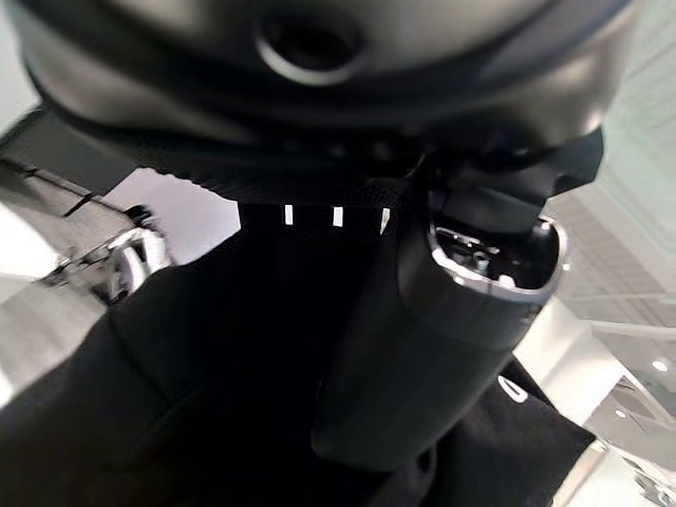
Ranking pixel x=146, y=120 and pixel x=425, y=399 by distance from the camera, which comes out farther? pixel x=425, y=399
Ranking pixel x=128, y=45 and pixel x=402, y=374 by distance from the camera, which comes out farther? pixel x=402, y=374
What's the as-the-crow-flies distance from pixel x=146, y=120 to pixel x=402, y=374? 7.3 centimeters
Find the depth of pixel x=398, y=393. 7.8 centimeters
